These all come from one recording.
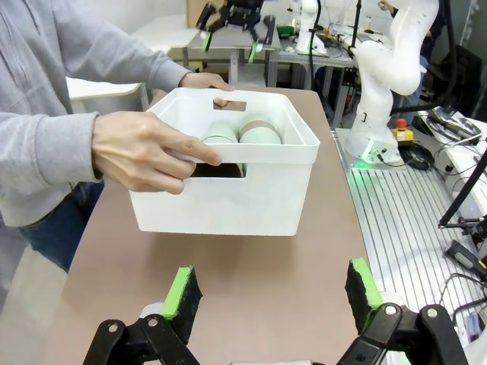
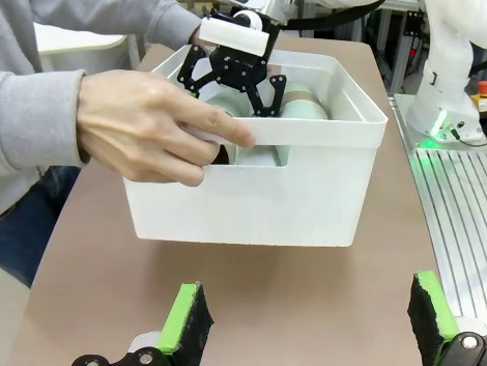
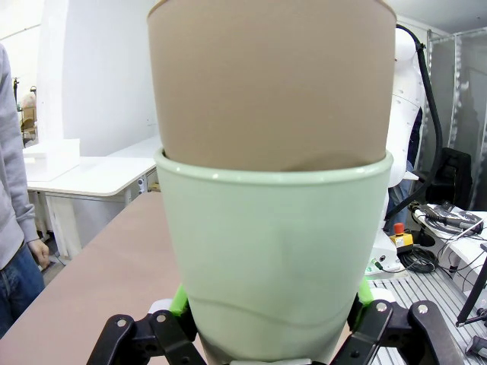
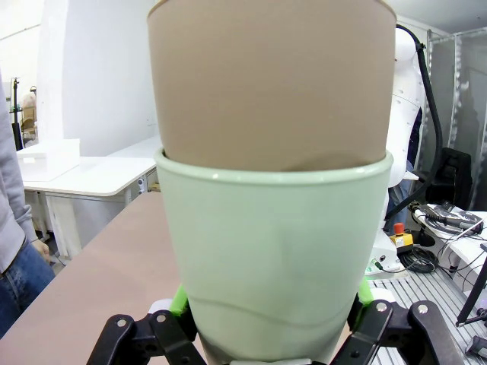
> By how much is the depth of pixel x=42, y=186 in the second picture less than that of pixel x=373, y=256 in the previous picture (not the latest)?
102 mm
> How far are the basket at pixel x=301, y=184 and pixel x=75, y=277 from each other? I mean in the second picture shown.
357 mm
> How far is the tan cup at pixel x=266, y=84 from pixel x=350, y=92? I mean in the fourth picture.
21 mm
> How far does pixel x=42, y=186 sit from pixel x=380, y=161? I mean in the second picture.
642 mm
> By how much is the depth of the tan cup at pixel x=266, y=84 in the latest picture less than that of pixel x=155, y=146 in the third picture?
2354 mm
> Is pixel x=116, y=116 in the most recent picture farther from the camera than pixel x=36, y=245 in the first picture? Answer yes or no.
Yes
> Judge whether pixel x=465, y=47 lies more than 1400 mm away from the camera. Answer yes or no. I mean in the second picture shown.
No
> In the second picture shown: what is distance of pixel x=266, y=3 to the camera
422 mm
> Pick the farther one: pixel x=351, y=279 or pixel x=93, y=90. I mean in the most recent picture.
Pixel x=93, y=90
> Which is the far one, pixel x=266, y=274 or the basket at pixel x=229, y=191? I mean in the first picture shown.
Pixel x=266, y=274
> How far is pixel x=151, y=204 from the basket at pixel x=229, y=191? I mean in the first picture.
110 mm
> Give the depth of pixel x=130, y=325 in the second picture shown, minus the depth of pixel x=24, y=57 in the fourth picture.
-1573 mm
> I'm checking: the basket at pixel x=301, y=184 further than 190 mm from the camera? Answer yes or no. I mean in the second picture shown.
Yes
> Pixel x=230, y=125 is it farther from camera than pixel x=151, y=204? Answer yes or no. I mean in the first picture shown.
Yes
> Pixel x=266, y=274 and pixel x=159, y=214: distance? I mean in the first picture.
225 mm
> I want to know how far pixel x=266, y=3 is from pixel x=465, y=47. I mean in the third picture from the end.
563 mm
